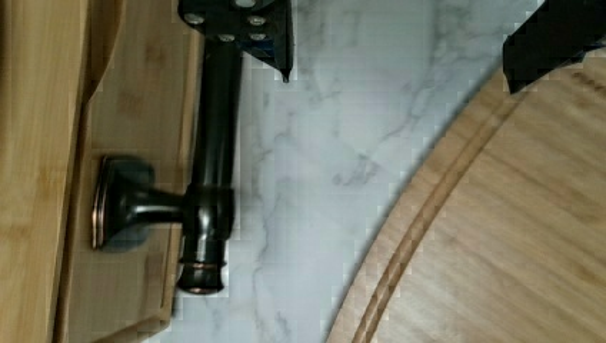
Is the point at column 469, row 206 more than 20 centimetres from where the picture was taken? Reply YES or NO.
YES
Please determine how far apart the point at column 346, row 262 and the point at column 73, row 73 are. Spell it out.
Twenty centimetres
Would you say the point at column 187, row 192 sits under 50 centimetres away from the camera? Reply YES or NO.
YES
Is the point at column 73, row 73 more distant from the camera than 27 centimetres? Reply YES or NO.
NO
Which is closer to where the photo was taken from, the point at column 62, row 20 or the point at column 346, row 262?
The point at column 62, row 20
